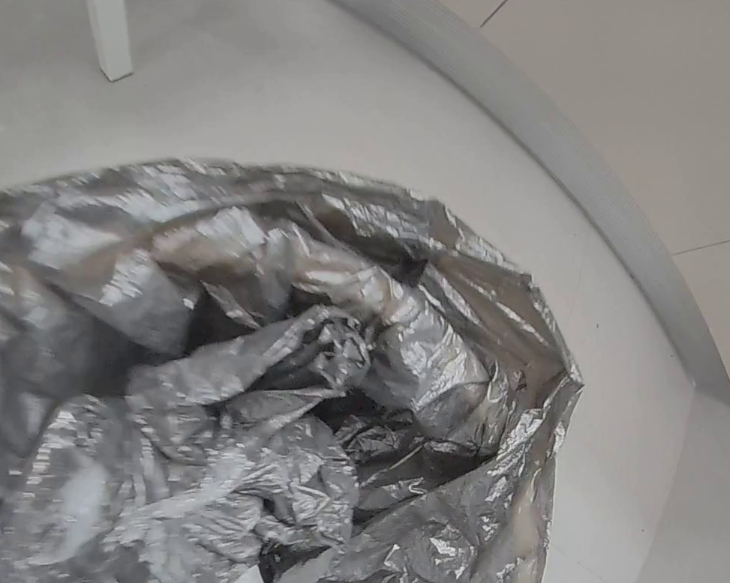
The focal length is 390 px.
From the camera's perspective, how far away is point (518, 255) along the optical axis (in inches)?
20.09

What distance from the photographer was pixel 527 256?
1.702 ft

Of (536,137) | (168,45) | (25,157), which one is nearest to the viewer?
(25,157)

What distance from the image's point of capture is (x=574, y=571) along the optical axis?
0.47 m

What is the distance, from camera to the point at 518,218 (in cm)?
52.6

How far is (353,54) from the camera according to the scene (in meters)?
0.47

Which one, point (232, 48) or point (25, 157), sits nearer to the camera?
point (25, 157)

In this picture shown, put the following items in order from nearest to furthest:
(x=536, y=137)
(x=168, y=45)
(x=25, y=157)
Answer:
(x=25, y=157)
(x=168, y=45)
(x=536, y=137)

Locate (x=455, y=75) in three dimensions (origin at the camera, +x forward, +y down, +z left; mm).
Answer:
(526, -290, -131)

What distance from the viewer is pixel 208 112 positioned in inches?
14.35

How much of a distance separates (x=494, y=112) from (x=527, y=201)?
128 mm

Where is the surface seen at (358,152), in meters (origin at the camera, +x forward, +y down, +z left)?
(0.430, -0.149, 0.002)

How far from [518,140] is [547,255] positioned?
169 millimetres

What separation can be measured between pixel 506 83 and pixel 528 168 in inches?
4.91

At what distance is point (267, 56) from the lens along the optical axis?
1.362 ft

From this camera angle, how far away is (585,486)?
50.2cm

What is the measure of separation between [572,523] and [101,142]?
0.73m

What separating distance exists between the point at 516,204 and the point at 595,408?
11.79 inches

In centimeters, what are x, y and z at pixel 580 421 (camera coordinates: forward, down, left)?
(51.3, 15.9, -30.8)

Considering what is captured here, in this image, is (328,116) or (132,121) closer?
(132,121)

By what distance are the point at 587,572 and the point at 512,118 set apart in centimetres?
65.3

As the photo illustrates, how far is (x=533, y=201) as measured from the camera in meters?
0.55
